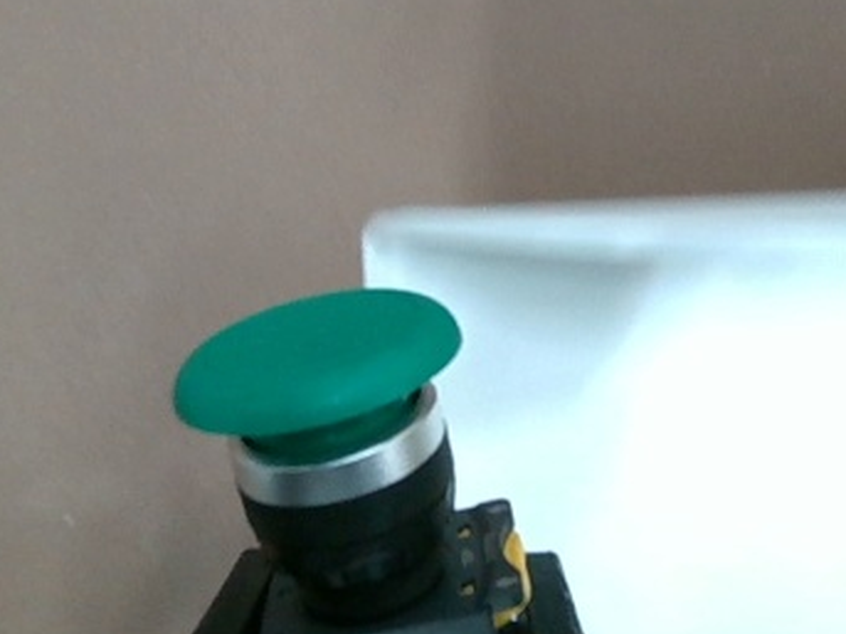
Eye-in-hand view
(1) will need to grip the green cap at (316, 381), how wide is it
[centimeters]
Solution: About 3.7 cm
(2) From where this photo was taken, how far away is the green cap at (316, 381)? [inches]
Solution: About 4.7 in
